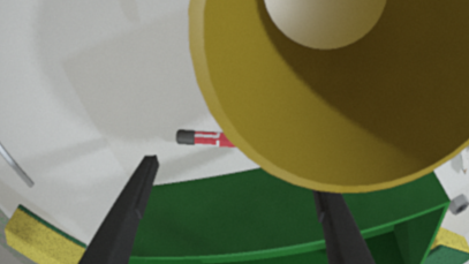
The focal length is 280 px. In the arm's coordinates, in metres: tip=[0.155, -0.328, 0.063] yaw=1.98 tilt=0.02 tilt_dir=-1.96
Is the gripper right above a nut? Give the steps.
Nut: at (456, 203)
Going straight down, the gripper lands at: (236, 119)
Gap right in the picture ≈ 0.199 m
Gap up in the picture ≈ -0.099 m
Picture right, in the arm's axes = (cos(yaw), sin(yaw)) = (cos(1.98), sin(1.98)) = (-0.398, 0.917)
Picture up, in the arm's axes = (-sin(yaw), cos(yaw)) = (-0.917, -0.398)
Move = gap right × picture right + gap up × picture up = 0.199 × (-0.398, 0.917) + (-0.099) × (-0.917, -0.398) = (0.012, 0.222) m
Target = tip + move = (0.155, -0.328) + (0.012, 0.222) = (0.167, -0.106) m
Length of the move = √(0.012² + 0.222²) = 0.222 m
Lined up (within 0.02 m)? 0.222 ≥ 0.02, so no
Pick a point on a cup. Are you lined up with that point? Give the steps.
Cup: at (359, 21)
Going straight down, the gripper lands at: (236, 119)
Gap right in the picture ≈ 0.061 m
Gap up in the picture ≈ 0.058 m
Picture right, in the arm's axes = (cos(yaw), sin(yaw)) = (cos(1.98), sin(1.98)) = (-0.398, 0.917)
Picture up, in the arm's axes = (-sin(yaw), cos(yaw)) = (-0.917, -0.398)
Move = gap right × picture right + gap up × picture up = 0.061 × (-0.398, 0.917) + 0.058 × (-0.917, -0.398) = (-0.077, 0.033) m
Target = tip + move = (0.155, -0.328) + (-0.077, 0.033) = (0.078, -0.295) m
Length of the move = √((-0.077)² + 0.033²) = 0.084 m
Lined up (within 0.02 m)? 0.084 ≥ 0.02, so no
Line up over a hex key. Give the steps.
Hex key: at (5, 154)
Going straight down, the gripper lands at: (236, 119)
Gap right in the picture ≈ -0.210 m
Gap up in the picture ≈ -0.042 m
Picture right, in the arm's axes = (cos(yaw), sin(yaw)) = (cos(1.98), sin(1.98)) = (-0.398, 0.917)
Picture up, in the arm's axes = (-sin(yaw), cos(yaw)) = (-0.917, -0.398)
Move = gap right × picture right + gap up × picture up = -0.210 × (-0.398, 0.917) + (-0.042) × (-0.917, -0.398) = (0.122, -0.176) m
Target = tip + move = (0.155, -0.328) + (0.122, -0.176) = (0.277, -0.504) m
Length of the move = √(0.122² + (-0.176)²) = 0.214 m
Lined up already (within 0.02 m)? 0.214 ≥ 0.02, so no
